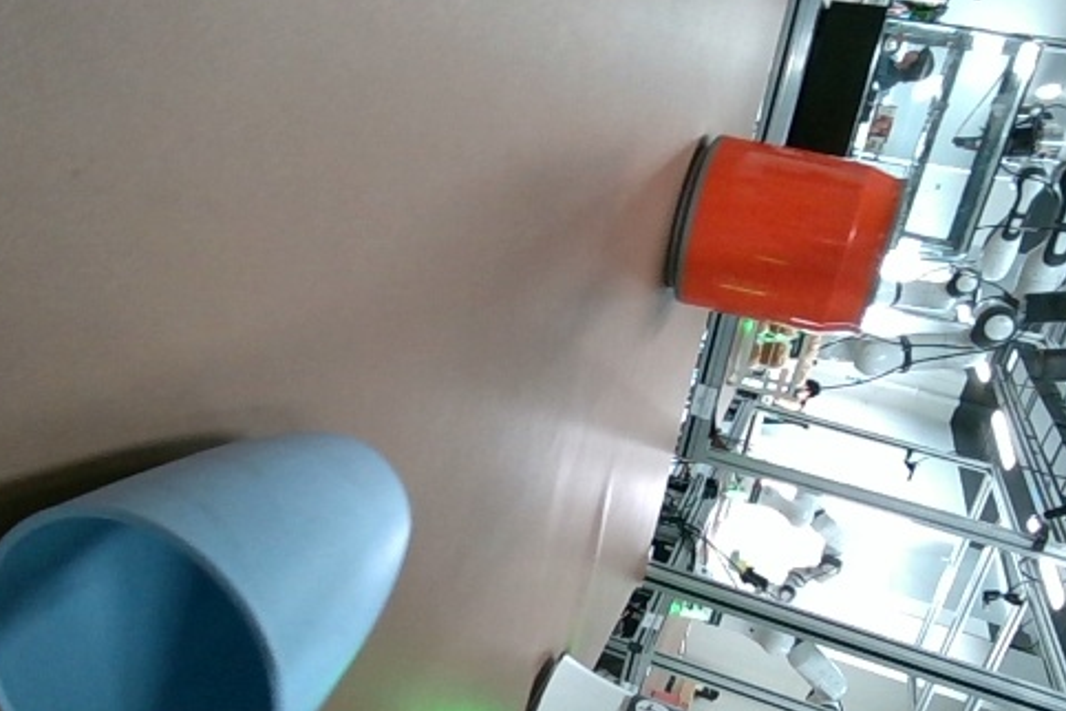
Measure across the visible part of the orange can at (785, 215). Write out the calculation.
Physical span ≈ 16.5 cm
Edges: (764, 318), (799, 152)
Span in the image = sqrt((799 - 764)^2 + (318 - 152)^2) = 170 px
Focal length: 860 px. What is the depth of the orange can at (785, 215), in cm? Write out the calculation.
Distance = focal length * physical span / span in the image = 860 * 16.5 / 170 = 83.5 cm
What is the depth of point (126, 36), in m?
0.189
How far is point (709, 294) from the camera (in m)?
0.890
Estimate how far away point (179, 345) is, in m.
0.233
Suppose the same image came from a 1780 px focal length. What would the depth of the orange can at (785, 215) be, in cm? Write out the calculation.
Distance = focal length * physical span / span in the image = 1780 * 16.5 / 170 = 172.8 cm
